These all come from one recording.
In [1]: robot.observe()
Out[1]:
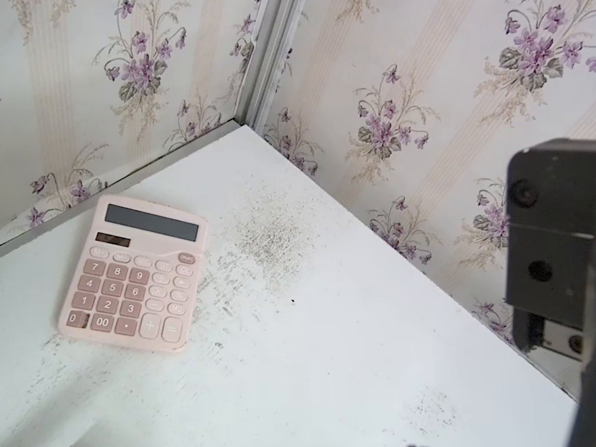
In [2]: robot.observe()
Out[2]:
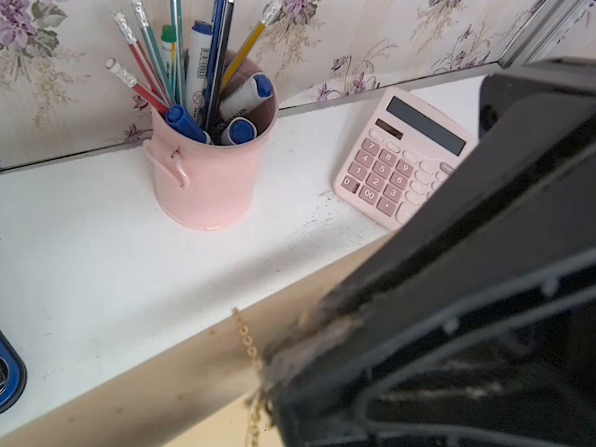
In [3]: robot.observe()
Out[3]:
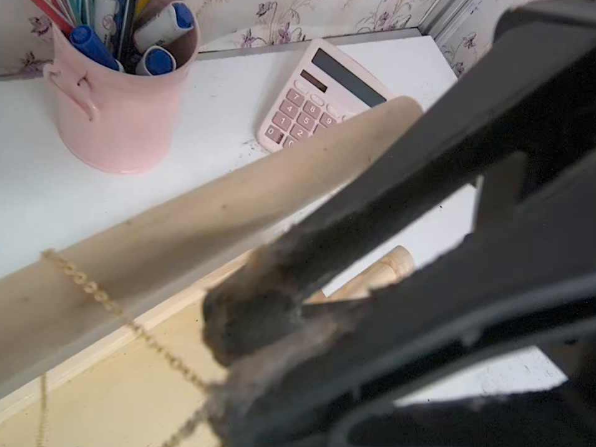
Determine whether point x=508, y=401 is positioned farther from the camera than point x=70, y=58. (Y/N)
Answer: N
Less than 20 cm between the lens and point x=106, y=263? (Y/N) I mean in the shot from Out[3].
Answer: Y
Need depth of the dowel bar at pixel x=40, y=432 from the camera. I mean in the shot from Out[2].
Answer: Around 8.2 cm.
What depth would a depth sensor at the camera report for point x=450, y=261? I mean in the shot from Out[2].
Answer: About 6.9 cm from the camera.
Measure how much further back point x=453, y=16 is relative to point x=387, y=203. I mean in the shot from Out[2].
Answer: Point x=453, y=16 is farther by 9.8 cm.
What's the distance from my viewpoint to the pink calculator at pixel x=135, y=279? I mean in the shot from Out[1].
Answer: 43.3 cm from the camera.
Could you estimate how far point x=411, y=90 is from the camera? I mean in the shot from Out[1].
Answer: Around 57.6 cm.
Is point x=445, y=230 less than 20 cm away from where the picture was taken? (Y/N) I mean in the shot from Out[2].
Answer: Y
